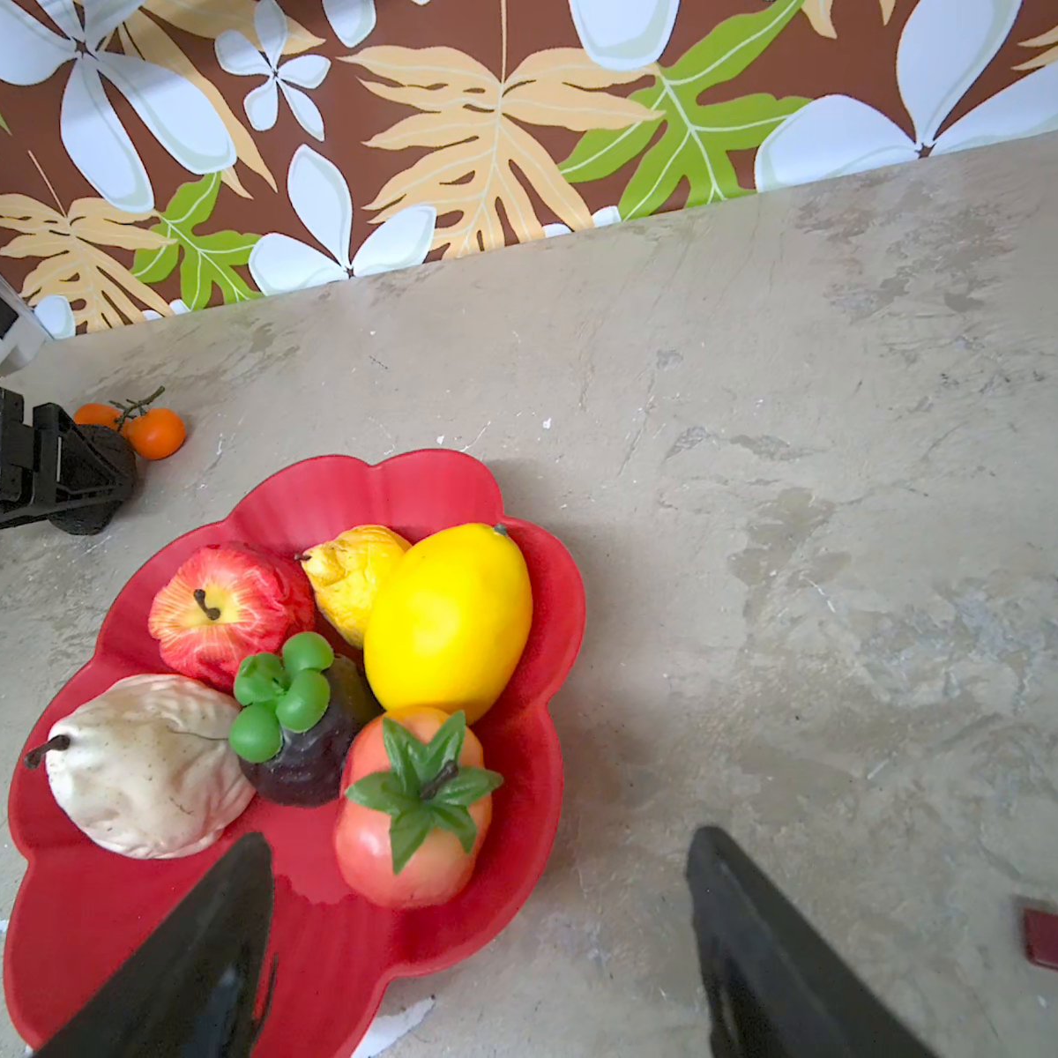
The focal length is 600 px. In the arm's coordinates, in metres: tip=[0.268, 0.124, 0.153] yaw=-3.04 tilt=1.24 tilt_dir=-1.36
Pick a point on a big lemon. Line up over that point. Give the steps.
Big lemon: pixel (455, 604)
Spot straight below the gripper: (603, 994)
Offset right in the picture ≈ -0.028 m
Offset up in the picture ≈ 0.104 m
Picture right, in the arm's axes = (cos(yaw), sin(yaw)) = (cos(-3.04), sin(-3.04)) = (-0.995, -0.101)
Picture up, in the arm's axes = (-sin(yaw), cos(yaw)) = (0.101, -0.995)
Move = offset right · picture right + offset up · picture up = -0.028 · (-0.995, -0.101) + 0.104 · (0.101, -0.995) = (0.038, -0.101) m
Target = tip + move = (0.268, 0.124) + (0.038, -0.101) = (0.306, 0.023) m
Length of the move = √(0.038² + (-0.101)²) = 0.108 m
Lined up already (within 0.02 m)? 0.108 ≥ 0.02, so no
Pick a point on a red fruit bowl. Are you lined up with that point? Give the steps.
Red fruit bowl: pixel (97, 897)
Spot straight below the gripper: (603, 994)
Offset right in the picture ≈ -0.188 m
Offset up in the picture ≈ 0.033 m
Picture right, in the arm's axes = (cos(yaw), sin(yaw)) = (cos(-3.04), sin(-3.04)) = (-0.995, -0.101)
Picture up, in the arm's axes = (-sin(yaw), cos(yaw)) = (0.101, -0.995)
Move = offset right · picture right + offset up · picture up = -0.188 · (-0.995, -0.101) + 0.033 · (0.101, -0.995) = (0.190, -0.014) m
Target = tip + move = (0.268, 0.124) + (0.190, -0.014) = (0.458, 0.110) m
Length of the move = √(0.190² + (-0.014)²) = 0.191 m
Lined up (within 0.02 m)? 0.191 ≥ 0.02, so no
